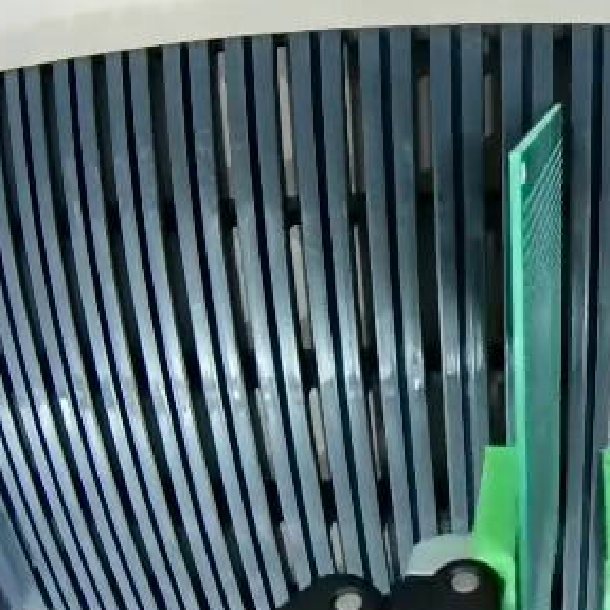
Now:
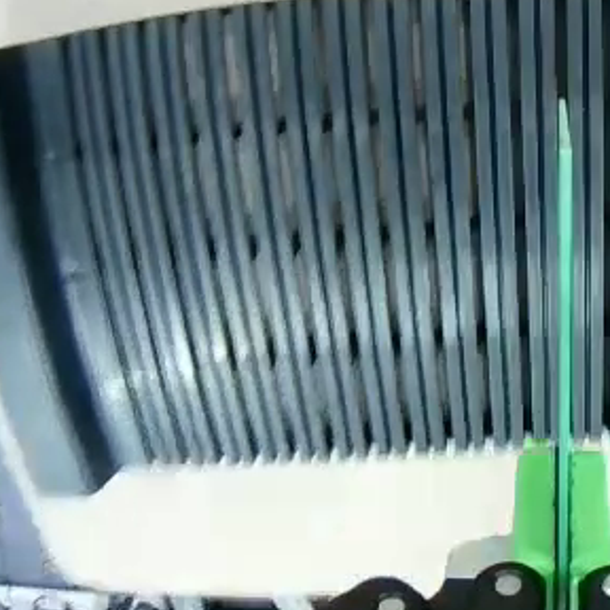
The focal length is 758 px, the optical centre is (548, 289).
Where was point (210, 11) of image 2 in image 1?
[79, 60]
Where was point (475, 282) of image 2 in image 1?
[434, 438]
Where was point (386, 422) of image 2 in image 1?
hidden
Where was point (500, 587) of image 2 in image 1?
on the gripper
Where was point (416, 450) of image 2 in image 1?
out of view
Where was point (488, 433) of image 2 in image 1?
out of view
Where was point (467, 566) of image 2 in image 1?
on the gripper
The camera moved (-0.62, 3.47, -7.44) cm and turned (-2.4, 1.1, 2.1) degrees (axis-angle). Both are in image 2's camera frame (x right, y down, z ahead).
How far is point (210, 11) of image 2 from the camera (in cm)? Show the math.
Same point in image 1: (79, 60)
Lens distortion: too large to triangulate
Depth ~ 22.3 cm
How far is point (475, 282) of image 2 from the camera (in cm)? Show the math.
Same point in image 1: (434, 438)
Lens distortion: small
Corrected for the turn = (434, 438) rotated by (2.4, -1.1, -2.1) degrees = (425, 410)
Shift in y = 410 - 282 = 128 px
Pixels from centre = 410 - 289 = 121 px
Depth = (focal length * move down - pixels from centre * move ahead) / shift = (758 * 3.47 - 121 * (-7.44)) / 128 = (2630.26 - (-900.24)) / 128 = 3530.5 / 128 = 27.6 cm
